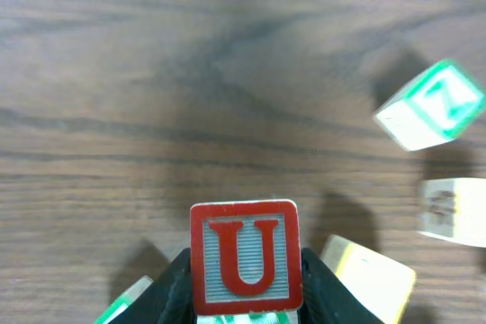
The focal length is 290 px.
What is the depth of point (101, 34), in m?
0.174
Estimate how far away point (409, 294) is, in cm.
15.6
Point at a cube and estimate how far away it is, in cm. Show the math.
Pixel: (475, 208)
Edge pixels: (471, 245), (478, 178)
Size in the image = √((478 - 471)² + (245 - 178)²) = 67 px
Physical size ≈ 3.1 cm
Distance = focal length · physical size / size in the image = 290 · 3.1 / 67 = 13.4 cm
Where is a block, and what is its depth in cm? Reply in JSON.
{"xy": [435, 106], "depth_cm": 13.7}
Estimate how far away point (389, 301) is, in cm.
12.6
